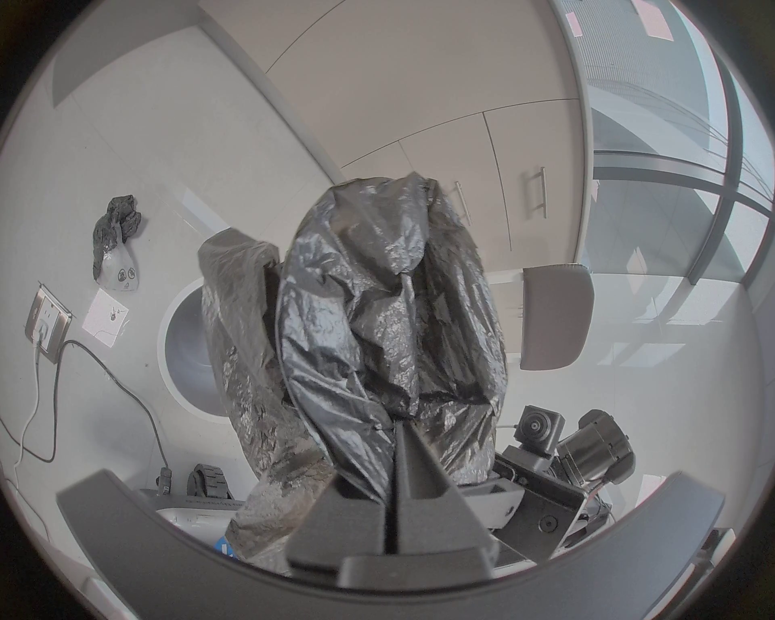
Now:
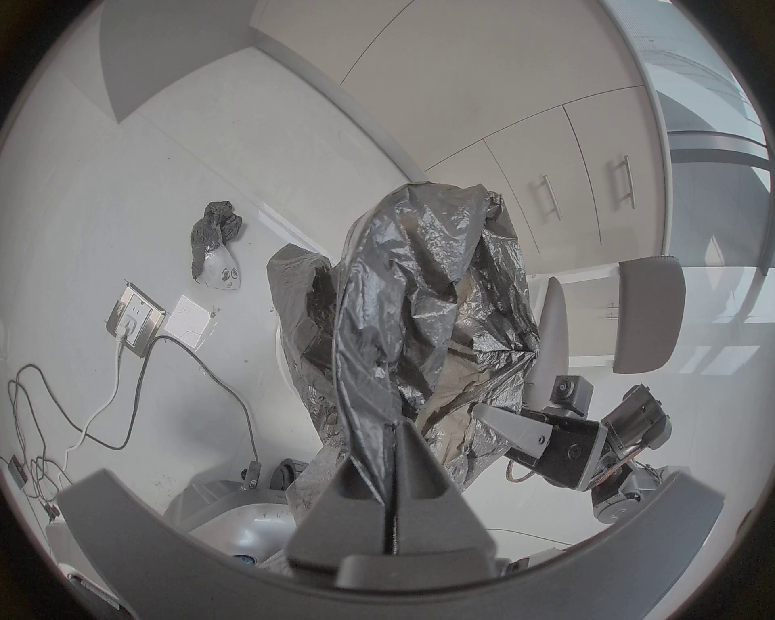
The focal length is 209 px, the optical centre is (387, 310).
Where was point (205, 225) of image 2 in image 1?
[105, 223]
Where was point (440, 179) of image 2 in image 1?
[355, 178]
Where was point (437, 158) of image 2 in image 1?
[352, 156]
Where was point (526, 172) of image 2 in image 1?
[439, 177]
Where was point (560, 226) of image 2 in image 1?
[471, 231]
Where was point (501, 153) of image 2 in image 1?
[415, 157]
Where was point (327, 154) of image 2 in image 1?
[241, 145]
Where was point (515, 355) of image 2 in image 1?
moved
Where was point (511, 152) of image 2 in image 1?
[425, 156]
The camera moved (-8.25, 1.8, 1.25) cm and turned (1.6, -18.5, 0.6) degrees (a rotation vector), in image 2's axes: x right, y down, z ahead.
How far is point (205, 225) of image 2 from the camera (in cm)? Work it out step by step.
In image 1: (105, 223)
Lens distortion: too large to triangulate
Depth by eye ≈ 30.2 cm
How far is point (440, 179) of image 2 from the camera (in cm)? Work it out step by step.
In image 1: (355, 178)
Lens distortion: too large to triangulate
Depth by eye ≈ 60.0 cm
